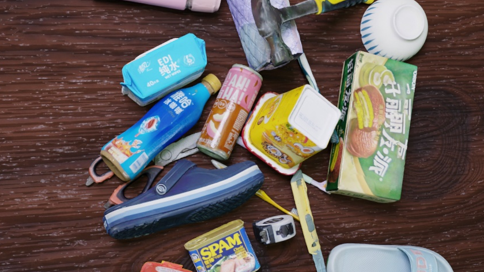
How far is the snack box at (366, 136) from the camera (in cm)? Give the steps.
Opposite edges: (380, 56), (360, 198)
Actual size across the line of sight ≈ 24.4 cm
Size in the image = √((380 - 360)² + (198 - 56)²) = 143 px
Focal length ≈ 530 px
Depth = focal length · actual size / size in the image = 530 · 24.4 / 143 = 90.4 cm
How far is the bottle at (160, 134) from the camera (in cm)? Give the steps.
Opposite edges: (110, 169), (216, 76)
Actual size across the line of sight ≈ 21.8 cm
Size in the image = √((216 - 110)² + (169 - 76)²) = 141 px
Depth = focal length · actual size / size in the image = 530 · 21.8 / 141 = 81.9 cm
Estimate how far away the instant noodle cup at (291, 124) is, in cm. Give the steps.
Opposite edges: (316, 91), (264, 162)
Actual size across the line of sight ≈ 13.8 cm
Size in the image = √((316 - 264)² + (162 - 91)²) = 88 px
Depth = focal length · actual size / size in the image = 530 · 13.8 / 88 = 83.1 cm
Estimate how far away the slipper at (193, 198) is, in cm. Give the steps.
Opposite edges: (103, 215), (264, 176)
Actual size across the line of sight ≈ 25.7 cm
Size in the image = √((264 - 103)² + (215 - 176)²) = 166 px
Depth = focal length · actual size / size in the image = 530 · 25.7 / 166 = 82.1 cm
